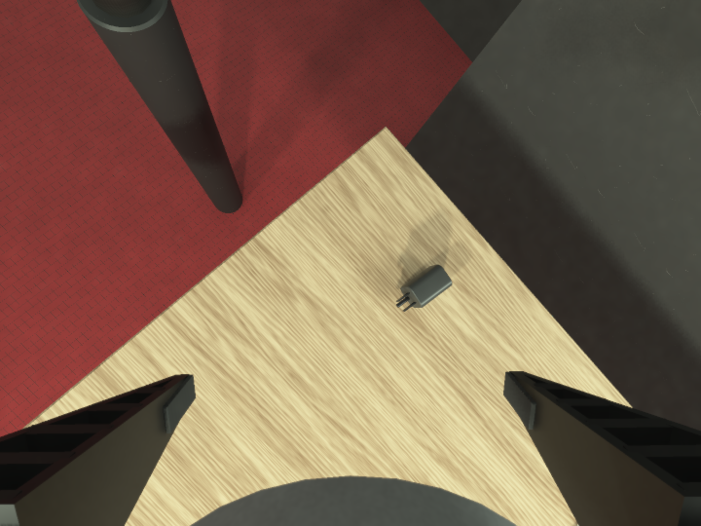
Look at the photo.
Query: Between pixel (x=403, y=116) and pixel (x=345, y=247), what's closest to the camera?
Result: pixel (x=345, y=247)
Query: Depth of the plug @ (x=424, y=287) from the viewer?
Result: 38.5 centimetres
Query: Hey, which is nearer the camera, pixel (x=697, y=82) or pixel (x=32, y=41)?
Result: pixel (x=697, y=82)
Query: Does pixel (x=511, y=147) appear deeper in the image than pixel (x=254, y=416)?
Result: yep
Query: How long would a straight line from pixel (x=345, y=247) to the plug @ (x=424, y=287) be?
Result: 10.1 centimetres
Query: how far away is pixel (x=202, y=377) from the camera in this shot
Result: 36.5 centimetres
